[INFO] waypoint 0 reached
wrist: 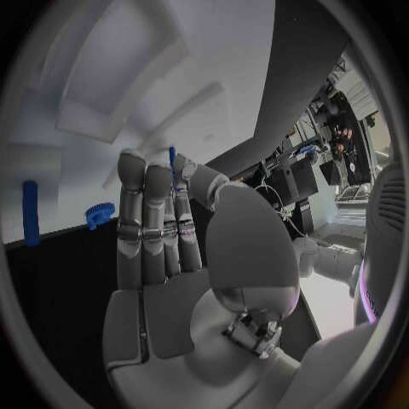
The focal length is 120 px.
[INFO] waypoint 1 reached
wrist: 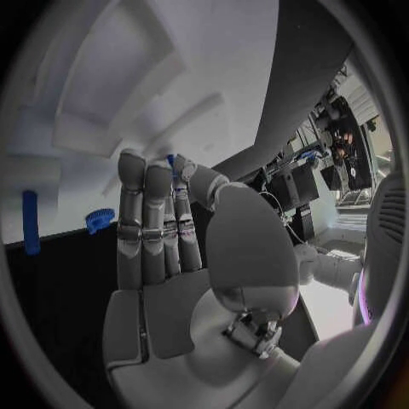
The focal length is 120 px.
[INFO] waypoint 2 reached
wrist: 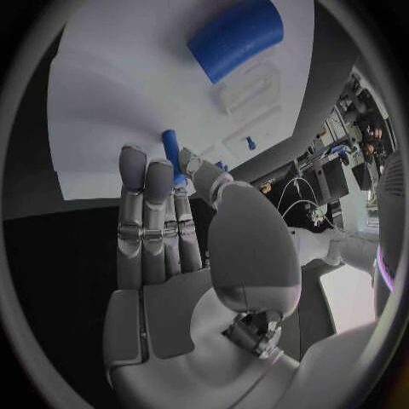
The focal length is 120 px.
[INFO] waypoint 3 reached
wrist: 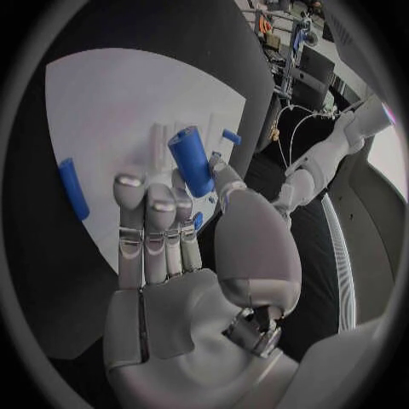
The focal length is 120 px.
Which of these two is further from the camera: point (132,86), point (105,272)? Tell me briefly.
Point (105,272) is deeper.
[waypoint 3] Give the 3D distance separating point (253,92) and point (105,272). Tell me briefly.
I'd say 51.3 cm.
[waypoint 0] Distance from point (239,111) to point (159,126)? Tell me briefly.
That's roughly 9.7 cm.
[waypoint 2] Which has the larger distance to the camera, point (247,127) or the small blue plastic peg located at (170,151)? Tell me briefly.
The more distant is point (247,127).
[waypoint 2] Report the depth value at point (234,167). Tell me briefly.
32.8 cm, roughly.
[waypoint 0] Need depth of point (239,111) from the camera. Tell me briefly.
About 12.0 cm from the camera.
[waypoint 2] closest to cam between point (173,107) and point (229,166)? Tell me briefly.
Point (173,107) is the nearer one.
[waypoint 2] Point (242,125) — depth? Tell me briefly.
Its depth is about 16.1 cm.
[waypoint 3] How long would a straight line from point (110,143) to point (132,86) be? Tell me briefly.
~5.1 cm
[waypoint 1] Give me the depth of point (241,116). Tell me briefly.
11.6 cm.
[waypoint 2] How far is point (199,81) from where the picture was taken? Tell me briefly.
Looks like 8.3 cm.
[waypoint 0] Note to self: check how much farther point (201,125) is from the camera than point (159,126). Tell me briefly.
2.6 cm.
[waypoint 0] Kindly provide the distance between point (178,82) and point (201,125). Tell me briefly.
I'd say 5.8 cm.
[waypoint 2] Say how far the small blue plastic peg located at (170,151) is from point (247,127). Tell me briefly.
Roughly 13.3 cm in a straight line.
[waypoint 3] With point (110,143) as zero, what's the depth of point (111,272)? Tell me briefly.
6.0 cm behind.
